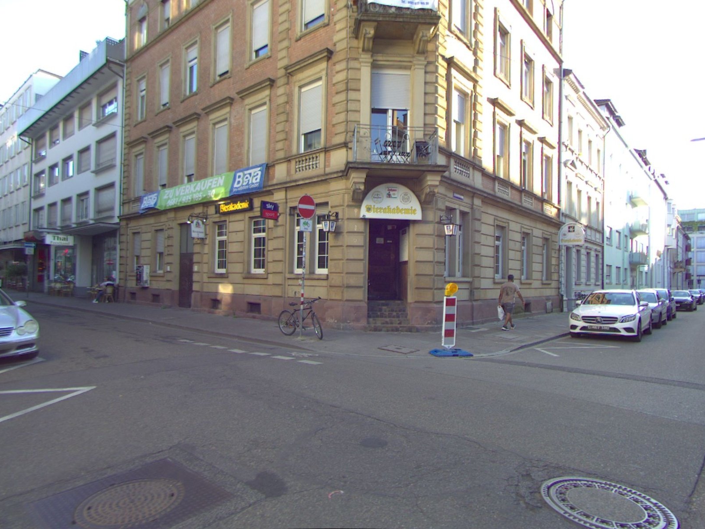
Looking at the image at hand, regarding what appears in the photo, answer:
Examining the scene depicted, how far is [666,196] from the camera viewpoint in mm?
60500

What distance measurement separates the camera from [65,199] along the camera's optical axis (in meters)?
29.7

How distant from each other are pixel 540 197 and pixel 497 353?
1372 centimetres

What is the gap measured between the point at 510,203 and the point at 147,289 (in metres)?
16.9

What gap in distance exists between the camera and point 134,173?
22591 millimetres

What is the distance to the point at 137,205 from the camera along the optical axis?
21233 millimetres

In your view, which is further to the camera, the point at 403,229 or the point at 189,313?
the point at 189,313

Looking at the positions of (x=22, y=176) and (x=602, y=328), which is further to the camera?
(x=22, y=176)

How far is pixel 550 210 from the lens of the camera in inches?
878

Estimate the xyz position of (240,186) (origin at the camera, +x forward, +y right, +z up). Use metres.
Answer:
(15.61, -4.06, 2.71)

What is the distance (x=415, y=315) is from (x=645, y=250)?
47.6 m

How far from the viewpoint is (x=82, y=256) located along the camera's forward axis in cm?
2763

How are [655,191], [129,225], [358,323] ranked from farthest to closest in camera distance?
[655,191] > [129,225] > [358,323]

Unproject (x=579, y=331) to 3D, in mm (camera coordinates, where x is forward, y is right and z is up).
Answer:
(14364, 7399, -2108)

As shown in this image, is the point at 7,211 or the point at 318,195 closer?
the point at 318,195

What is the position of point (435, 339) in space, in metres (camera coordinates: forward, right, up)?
(11.28, 2.14, -1.86)

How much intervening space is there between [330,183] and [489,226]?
6866mm

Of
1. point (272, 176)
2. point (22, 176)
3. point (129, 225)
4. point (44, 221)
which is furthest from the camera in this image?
point (22, 176)

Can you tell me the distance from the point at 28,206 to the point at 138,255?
70.0 ft

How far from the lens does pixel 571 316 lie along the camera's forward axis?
13418 mm

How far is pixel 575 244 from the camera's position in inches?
1034

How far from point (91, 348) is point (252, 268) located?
7.57 metres

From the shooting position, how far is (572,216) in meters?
25.1
